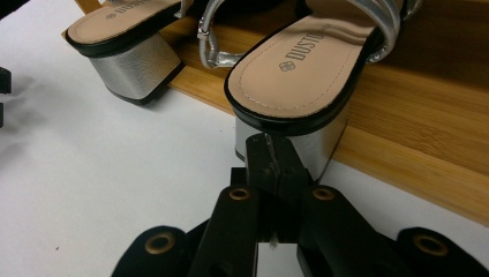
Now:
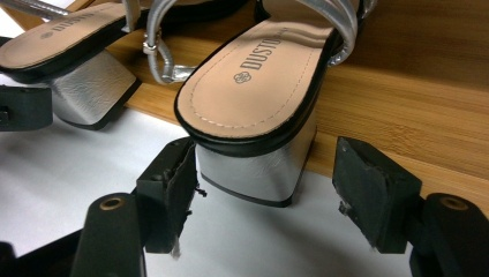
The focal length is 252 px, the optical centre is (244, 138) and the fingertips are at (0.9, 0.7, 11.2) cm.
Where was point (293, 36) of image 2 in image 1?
[335, 32]
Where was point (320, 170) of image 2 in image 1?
[346, 160]
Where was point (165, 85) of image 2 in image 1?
[208, 69]
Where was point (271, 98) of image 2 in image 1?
[312, 87]
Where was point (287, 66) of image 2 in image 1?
[328, 59]
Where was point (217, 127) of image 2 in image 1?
[262, 107]
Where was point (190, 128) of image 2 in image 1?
[239, 106]
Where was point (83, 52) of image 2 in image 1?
[141, 33]
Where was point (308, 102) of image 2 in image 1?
[346, 93]
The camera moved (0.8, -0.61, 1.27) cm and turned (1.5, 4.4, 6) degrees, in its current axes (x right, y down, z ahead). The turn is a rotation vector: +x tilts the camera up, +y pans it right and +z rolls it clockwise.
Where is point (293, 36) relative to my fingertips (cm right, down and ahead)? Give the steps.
Match in image 1: (335, 32)
Lens distortion: small
With the camera's turn undone = (335, 32) rotated by (-1.5, -4.4, -6) degrees = (302, 34)
Parallax in x = 302 - 293 = 9 px, too small to triangulate
Depth ~ 12.4 cm
Right of the camera = (x - centre x) * depth / focal length = (293 - 244) * 12.4 / 252 = 2.4 cm
Down from the camera = (y - centre y) * depth / focal length = (36 - 138) * 12.4 / 252 = -5.0 cm
From the fingertips = (right, down, depth) - fingertips = (2.4, -5.0, 12.4) - (0.9, 0.7, 11.2) = (1.5, -5.7, 1.2) cm
Between the fingers? no
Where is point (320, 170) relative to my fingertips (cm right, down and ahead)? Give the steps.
Match in image 1: (346, 160)
Lens distortion: small
With the camera's turn undone = (346, 160) rotated by (-1.5, -4.4, -6) degrees = (326, 156)
Parallax in y = 156 - 170 = -14 px
Pixels from centre = 156 - 138 = 18 px
Depth = (focal length * move down - pixels from centre * move ahead) / parallax = (252 * (-0.61) - 18 * 1.27) / (-14) = (-153.72 - 22.86) / (-14) = -176.58 / (-14) = 12.6 cm
Right of the camera = (x - centre x) * depth / focal length = (320 - 244) * 12.6 / 252 = 3.8 cm
Down from the camera = (y - centre y) * depth / focal length = (170 - 138) * 12.6 / 252 = 1.6 cm
From the fingertips = (right, down, depth) - fingertips = (3.8, 1.6, 12.6) - (0.9, 0.7, 11.2) = (2.9, 0.9, 1.4) cm
Between the fingers? maybe
